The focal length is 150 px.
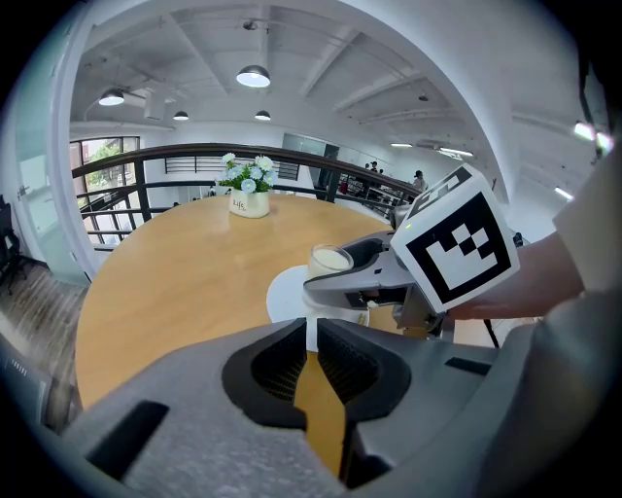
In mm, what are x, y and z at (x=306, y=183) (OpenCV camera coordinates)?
(-171, -2454, 5388)

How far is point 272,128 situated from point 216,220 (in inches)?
257.63

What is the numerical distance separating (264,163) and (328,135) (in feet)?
22.499

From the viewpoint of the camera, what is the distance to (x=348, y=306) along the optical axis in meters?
0.136

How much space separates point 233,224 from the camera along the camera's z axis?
1.208ft

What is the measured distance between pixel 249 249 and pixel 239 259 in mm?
36

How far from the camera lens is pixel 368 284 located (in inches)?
4.40

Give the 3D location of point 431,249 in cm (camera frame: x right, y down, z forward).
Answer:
(7.1, 0.2, 7.2)

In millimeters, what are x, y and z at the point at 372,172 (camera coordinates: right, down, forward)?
(464, -561, 990)

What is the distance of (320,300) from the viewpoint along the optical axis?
0.154m

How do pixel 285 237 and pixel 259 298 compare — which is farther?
pixel 285 237

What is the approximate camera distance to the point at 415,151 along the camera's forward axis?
5.133 m

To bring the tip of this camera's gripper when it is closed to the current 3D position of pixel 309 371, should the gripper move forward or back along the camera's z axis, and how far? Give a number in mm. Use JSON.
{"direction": "forward", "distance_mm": 24}

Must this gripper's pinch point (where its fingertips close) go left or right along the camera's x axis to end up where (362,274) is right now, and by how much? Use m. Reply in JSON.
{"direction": "right", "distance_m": 0.038}

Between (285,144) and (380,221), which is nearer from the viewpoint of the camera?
(380,221)

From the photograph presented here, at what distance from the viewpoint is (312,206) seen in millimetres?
647

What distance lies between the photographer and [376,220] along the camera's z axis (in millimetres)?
714

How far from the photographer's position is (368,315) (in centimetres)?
19.3

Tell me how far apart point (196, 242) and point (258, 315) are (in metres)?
0.221

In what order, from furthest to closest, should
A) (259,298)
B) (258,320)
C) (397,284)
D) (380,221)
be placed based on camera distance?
(380,221)
(259,298)
(258,320)
(397,284)

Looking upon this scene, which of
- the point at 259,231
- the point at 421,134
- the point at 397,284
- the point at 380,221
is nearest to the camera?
the point at 397,284

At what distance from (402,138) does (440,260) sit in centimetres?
804.0

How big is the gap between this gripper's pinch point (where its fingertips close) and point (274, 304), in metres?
0.102

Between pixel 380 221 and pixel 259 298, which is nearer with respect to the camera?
pixel 259 298

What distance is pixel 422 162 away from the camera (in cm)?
501.6

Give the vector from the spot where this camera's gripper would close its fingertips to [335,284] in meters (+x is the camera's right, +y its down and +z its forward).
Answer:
(0.015, -0.018, 0.025)

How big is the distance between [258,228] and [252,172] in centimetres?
14.7
